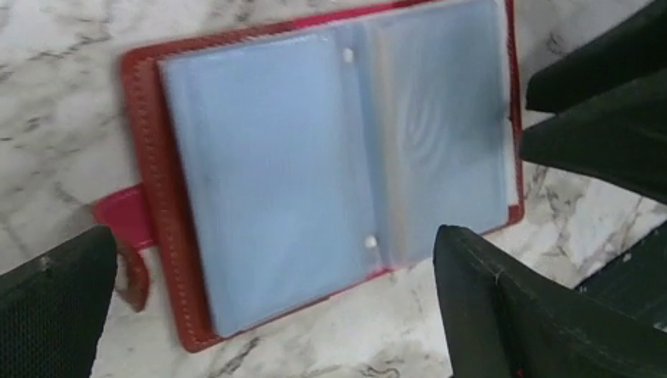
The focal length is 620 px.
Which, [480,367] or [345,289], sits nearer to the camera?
[480,367]

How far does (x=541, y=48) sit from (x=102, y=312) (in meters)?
0.22

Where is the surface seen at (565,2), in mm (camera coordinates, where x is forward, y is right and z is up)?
(275, 102, 82)

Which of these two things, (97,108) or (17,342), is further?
(97,108)

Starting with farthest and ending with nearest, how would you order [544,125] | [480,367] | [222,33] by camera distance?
[544,125], [222,33], [480,367]

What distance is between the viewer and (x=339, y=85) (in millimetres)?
218

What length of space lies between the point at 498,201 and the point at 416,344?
0.233 ft

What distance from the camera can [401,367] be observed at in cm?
27.3

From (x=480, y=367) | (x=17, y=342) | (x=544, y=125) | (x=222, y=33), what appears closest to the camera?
(x=17, y=342)

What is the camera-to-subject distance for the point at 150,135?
0.19m

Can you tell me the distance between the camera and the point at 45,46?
172mm

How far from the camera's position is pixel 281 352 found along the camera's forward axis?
239mm

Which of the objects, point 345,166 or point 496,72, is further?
point 496,72

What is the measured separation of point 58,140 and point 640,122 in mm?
182

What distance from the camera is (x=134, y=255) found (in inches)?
7.75

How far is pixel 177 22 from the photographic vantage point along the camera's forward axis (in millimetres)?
190

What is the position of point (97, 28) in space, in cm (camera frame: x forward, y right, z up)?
(17.8, -7.0, 4.7)

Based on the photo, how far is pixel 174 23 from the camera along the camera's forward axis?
0.622ft

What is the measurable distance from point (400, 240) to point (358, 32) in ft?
0.26

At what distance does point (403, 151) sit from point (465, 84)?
0.124 ft

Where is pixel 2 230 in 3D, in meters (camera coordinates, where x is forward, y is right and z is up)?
(0.178, -0.097, -0.012)

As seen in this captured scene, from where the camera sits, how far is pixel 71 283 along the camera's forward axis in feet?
0.38

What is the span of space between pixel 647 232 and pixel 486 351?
0.27m
